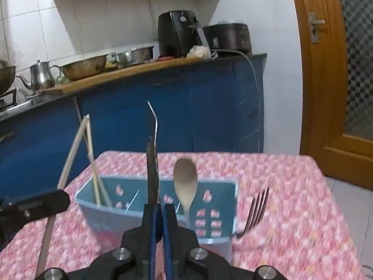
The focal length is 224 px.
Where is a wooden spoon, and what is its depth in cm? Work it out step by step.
Position in the image: (186, 181)
Endpoints: (173, 185), (197, 185)
Size in pixels = 197 − 173 = 24 px
Physical size ≈ 2.7 cm
Depth = focal length × physical size / size in pixels = 224 × 2.7 / 24 = 25.2 cm
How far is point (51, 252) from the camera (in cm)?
31.6
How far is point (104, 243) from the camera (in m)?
0.28
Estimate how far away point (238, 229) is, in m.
0.31
